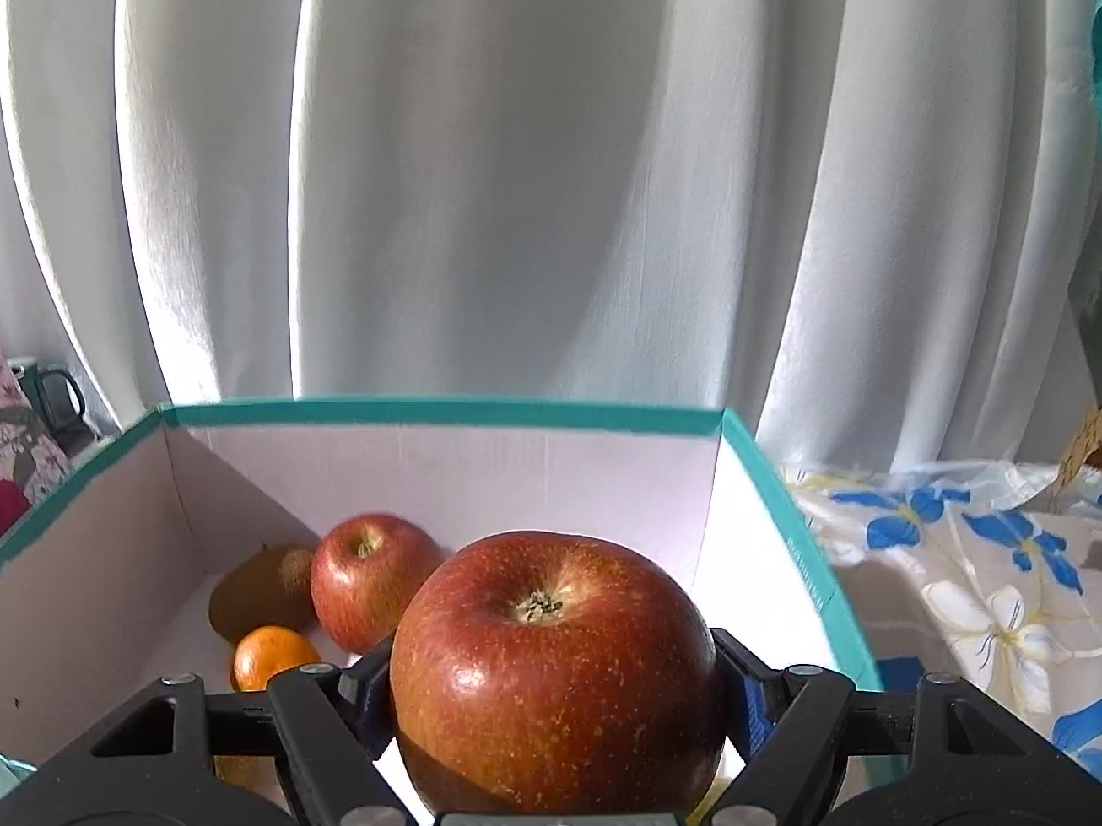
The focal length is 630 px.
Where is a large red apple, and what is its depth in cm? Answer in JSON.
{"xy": [551, 662], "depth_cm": 9.0}
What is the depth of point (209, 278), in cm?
38.0
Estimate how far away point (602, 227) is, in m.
0.385
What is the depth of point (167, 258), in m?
0.367
